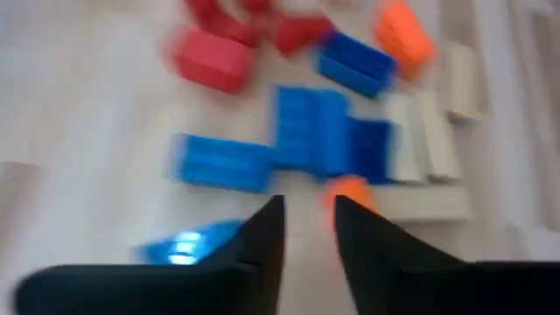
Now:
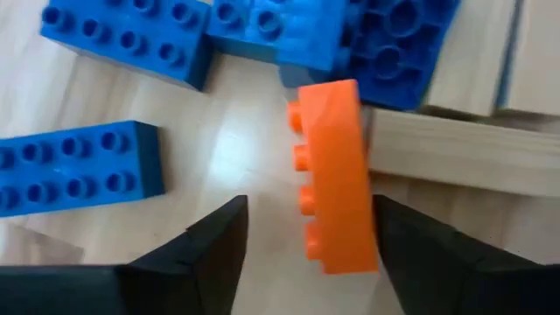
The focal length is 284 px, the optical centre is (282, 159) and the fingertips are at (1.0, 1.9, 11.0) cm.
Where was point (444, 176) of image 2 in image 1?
[412, 215]
